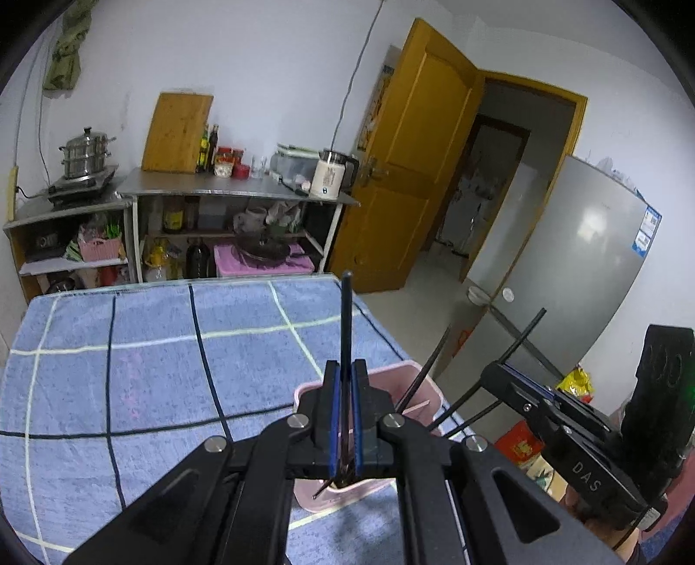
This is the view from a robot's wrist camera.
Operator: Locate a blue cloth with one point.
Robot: <130, 370>
